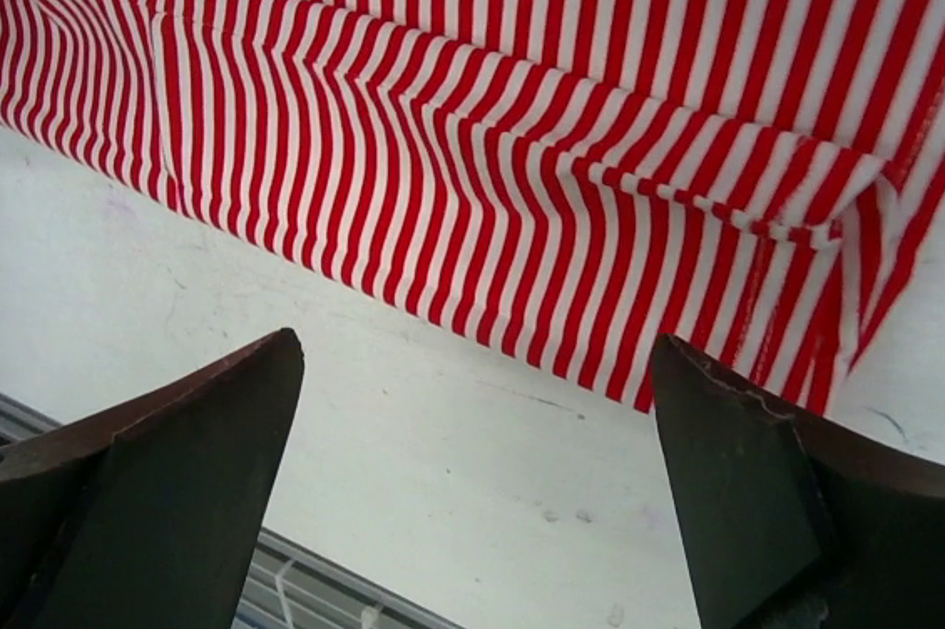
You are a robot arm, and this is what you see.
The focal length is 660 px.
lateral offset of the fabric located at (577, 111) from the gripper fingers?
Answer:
right by 2.7 cm
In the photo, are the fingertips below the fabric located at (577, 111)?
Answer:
yes
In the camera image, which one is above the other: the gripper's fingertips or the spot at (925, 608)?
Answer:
the gripper's fingertips
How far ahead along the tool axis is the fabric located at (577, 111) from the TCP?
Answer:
about 7.0 cm
